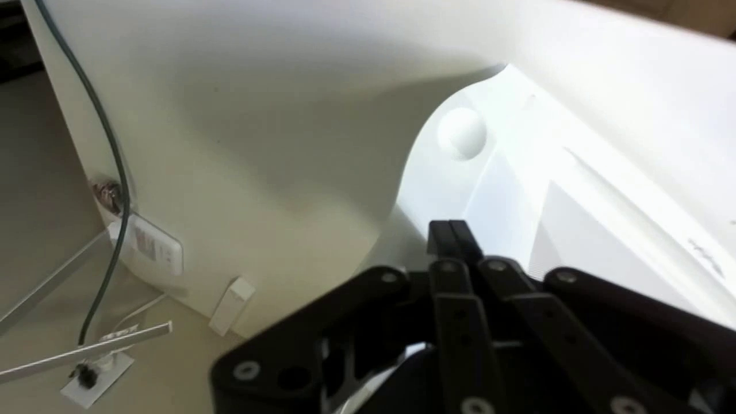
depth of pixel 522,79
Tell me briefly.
About 36.6 centimetres.

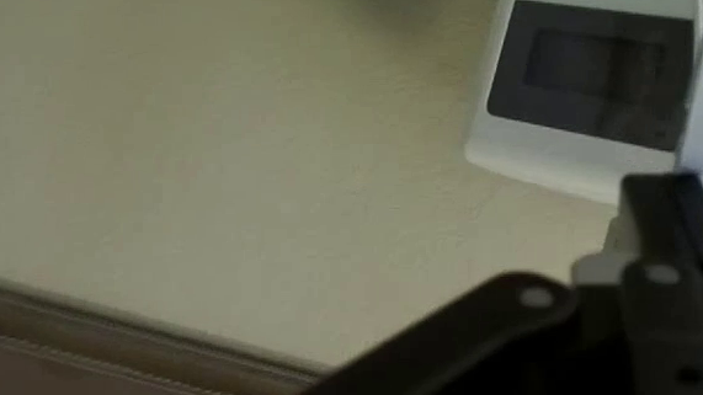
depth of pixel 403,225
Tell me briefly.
About 65.4 centimetres.

